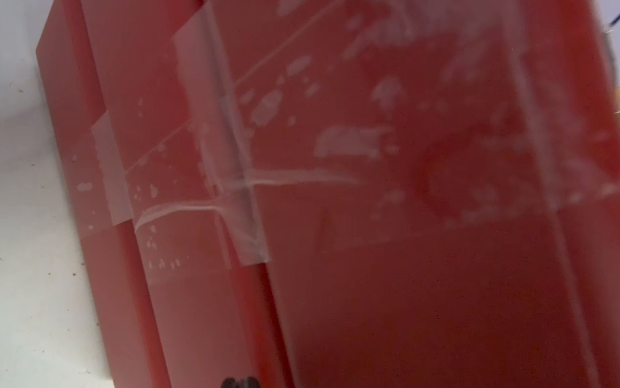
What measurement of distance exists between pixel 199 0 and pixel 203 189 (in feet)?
0.177

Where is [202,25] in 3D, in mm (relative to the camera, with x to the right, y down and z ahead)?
(-32, -47, 96)

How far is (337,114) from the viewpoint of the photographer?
7.7 cm

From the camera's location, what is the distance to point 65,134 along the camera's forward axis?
0.163 m

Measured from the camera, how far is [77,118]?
14.8cm

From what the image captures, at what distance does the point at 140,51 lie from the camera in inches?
4.29

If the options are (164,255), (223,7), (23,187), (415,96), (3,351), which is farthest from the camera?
(23,187)

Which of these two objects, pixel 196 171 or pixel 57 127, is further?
pixel 57 127

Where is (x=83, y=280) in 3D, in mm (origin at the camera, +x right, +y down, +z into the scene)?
(-140, 50, 179)

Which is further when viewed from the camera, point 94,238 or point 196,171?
point 94,238

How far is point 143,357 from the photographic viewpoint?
0.139 meters

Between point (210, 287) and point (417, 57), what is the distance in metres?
0.082

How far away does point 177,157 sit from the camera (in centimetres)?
10.5

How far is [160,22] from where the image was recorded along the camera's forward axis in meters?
0.100

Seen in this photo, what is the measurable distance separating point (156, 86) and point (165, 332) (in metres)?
0.091

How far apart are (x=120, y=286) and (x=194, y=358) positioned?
0.060 meters

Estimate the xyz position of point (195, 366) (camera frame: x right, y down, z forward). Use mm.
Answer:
(-43, 61, 115)

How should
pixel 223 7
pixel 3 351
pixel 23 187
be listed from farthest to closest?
pixel 23 187 → pixel 3 351 → pixel 223 7

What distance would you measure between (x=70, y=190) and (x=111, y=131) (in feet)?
0.239

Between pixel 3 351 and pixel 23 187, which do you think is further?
pixel 23 187

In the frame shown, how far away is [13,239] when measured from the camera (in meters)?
0.154

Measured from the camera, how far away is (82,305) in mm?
175

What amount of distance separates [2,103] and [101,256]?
0.106 m
